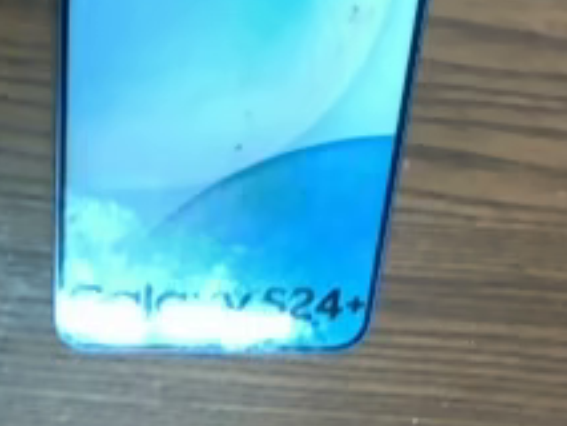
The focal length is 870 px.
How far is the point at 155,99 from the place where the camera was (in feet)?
0.59

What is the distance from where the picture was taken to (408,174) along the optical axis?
20.8 cm

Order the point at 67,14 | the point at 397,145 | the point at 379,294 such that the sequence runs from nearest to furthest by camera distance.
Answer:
1. the point at 67,14
2. the point at 397,145
3. the point at 379,294

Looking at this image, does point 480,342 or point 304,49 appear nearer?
point 304,49

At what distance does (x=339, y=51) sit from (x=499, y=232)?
6.8cm

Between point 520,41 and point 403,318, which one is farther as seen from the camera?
point 403,318

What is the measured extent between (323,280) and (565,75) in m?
0.07

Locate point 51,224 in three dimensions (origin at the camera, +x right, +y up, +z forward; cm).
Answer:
(-5.4, -0.3, 19.7)

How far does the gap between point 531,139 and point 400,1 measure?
0.05 metres

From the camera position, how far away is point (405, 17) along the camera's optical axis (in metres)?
0.18

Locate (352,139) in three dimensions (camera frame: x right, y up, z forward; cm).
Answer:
(1.5, 1.6, 19.1)

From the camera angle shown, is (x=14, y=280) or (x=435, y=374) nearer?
(x=14, y=280)

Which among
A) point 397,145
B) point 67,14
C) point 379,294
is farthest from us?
point 379,294

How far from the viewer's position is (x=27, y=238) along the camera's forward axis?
0.20 meters

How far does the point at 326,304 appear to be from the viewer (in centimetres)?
21.0

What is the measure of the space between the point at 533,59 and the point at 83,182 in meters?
0.10

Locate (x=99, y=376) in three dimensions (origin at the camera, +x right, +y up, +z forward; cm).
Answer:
(-4.7, -4.1, 21.9)

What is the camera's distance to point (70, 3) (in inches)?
6.56

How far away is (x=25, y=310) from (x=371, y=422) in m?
0.10

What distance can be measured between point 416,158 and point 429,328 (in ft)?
0.16

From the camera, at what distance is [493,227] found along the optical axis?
220 millimetres

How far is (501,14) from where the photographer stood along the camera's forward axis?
0.635 feet

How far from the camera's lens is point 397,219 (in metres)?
0.21
